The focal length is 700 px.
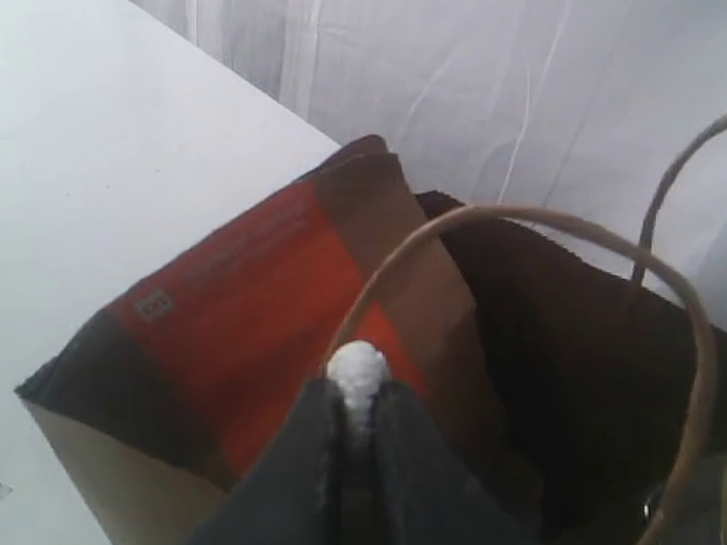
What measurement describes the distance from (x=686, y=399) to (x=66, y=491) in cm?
36.5

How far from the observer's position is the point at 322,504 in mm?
81

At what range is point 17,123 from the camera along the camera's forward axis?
710 mm

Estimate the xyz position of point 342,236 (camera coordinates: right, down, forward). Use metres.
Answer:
(-0.007, -0.011, 0.214)

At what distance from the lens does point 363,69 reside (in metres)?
0.854

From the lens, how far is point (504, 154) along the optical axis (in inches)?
29.59

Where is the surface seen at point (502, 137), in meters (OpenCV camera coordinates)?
(0.148, -0.144, 0.744)

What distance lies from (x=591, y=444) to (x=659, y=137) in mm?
427

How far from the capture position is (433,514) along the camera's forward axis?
0.259 feet

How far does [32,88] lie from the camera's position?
2.501ft

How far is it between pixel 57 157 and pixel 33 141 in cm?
3.7

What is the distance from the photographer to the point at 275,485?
8.4cm

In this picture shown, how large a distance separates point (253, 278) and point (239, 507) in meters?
0.134

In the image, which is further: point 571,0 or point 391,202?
point 571,0

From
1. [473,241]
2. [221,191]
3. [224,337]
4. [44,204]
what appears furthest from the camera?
[221,191]

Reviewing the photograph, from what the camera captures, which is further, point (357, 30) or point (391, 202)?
point (357, 30)

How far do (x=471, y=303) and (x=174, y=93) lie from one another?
671 mm

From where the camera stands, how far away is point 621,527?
0.690 feet

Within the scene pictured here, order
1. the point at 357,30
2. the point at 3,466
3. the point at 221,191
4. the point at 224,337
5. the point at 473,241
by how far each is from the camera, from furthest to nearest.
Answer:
the point at 357,30, the point at 221,191, the point at 3,466, the point at 473,241, the point at 224,337

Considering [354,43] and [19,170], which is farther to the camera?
[354,43]

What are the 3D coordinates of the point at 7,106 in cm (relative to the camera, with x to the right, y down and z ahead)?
(-37.1, -17.4, 72.8)

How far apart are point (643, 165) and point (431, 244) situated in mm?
492

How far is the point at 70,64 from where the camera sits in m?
0.816
